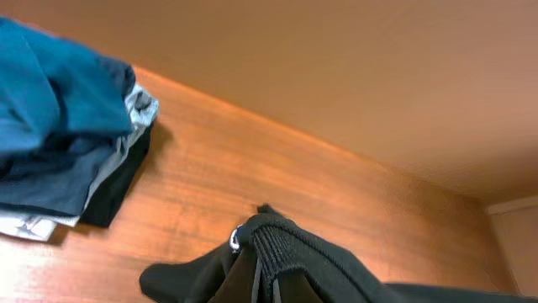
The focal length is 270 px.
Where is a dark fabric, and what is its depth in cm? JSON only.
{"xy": [109, 194], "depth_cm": 42.3}
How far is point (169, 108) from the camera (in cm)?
58.5
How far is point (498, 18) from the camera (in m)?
0.413
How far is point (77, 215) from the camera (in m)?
0.360
